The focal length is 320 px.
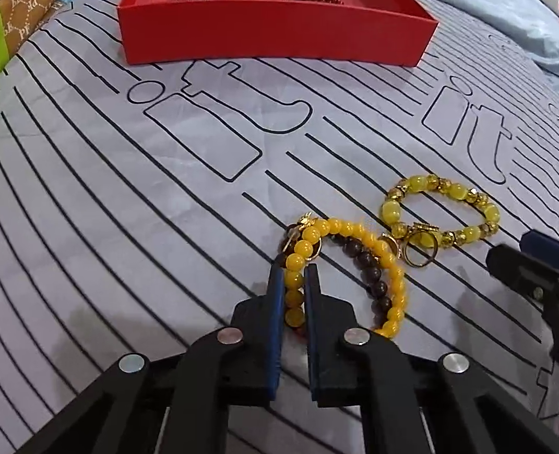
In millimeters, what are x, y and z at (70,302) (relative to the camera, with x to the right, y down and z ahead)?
(-98, 38, 126)

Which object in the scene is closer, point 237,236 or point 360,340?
point 360,340

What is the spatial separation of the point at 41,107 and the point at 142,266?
0.145 m

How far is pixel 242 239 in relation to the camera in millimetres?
153

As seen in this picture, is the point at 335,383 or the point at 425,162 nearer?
the point at 335,383

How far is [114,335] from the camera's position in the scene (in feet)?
0.407

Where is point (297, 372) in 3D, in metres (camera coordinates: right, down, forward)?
(0.007, 0.064, 0.130)

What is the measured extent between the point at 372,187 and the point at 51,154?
0.193 m

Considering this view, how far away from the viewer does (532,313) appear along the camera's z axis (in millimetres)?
153

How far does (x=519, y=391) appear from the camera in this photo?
12.9cm

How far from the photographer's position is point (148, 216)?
15.0cm

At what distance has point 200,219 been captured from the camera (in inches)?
6.06

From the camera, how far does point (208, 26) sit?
0.179 m

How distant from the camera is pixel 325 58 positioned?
0.731 feet

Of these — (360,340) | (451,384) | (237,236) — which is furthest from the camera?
(237,236)

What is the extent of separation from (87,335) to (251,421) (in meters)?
0.081

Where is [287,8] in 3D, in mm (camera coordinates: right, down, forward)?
(4, -142, 176)

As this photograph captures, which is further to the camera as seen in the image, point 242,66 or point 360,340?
point 242,66

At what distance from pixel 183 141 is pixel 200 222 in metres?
0.052

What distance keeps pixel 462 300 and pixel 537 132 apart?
0.221 m

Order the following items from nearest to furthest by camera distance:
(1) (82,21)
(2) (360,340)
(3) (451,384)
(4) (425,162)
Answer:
(3) (451,384) → (2) (360,340) → (4) (425,162) → (1) (82,21)

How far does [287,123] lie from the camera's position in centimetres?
18.7

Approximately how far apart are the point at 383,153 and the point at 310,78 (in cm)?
7.6
